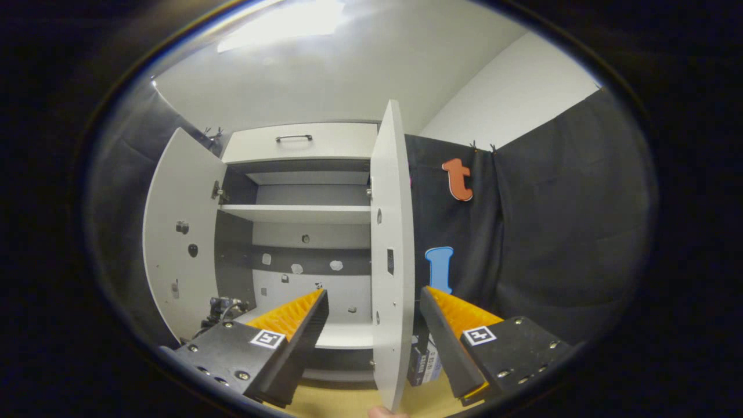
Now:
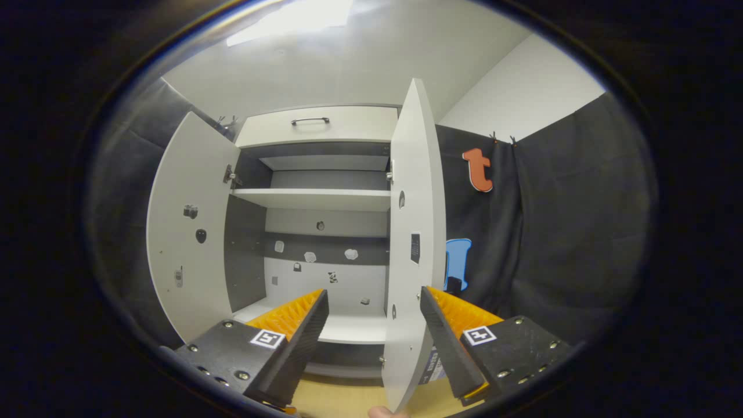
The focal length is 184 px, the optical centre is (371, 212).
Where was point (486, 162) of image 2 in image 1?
[466, 172]
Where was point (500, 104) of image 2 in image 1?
[481, 113]
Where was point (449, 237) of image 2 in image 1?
[428, 246]
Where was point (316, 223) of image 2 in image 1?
[301, 236]
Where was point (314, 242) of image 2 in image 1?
[300, 254]
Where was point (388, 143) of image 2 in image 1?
[367, 159]
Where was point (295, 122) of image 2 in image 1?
[279, 139]
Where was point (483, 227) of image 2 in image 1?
[465, 234]
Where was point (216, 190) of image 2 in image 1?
[205, 206]
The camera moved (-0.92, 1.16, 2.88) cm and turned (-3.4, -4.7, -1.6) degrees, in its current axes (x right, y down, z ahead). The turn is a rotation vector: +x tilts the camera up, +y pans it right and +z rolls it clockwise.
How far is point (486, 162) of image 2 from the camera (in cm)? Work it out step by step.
Same point in image 1: (466, 172)
Lens distortion: too large to triangulate
Estimated depth: about 81.6 cm
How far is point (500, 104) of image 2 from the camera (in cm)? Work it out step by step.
Same point in image 1: (481, 113)
Lens distortion: too large to triangulate
Estimated depth: about 98.3 cm
